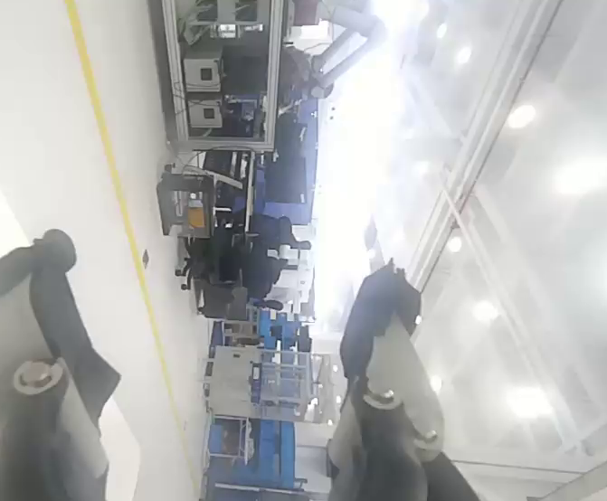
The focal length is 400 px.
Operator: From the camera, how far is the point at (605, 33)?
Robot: ~549.5 cm.
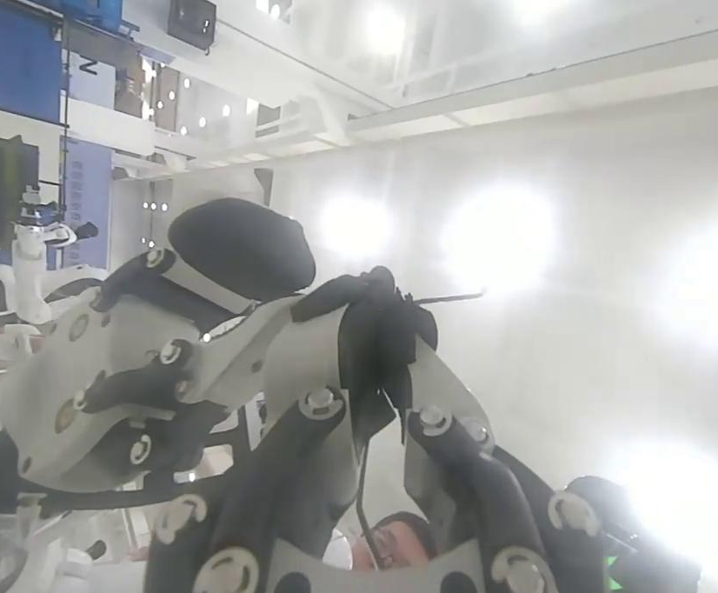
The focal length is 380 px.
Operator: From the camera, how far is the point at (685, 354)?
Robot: ~304.6 cm.
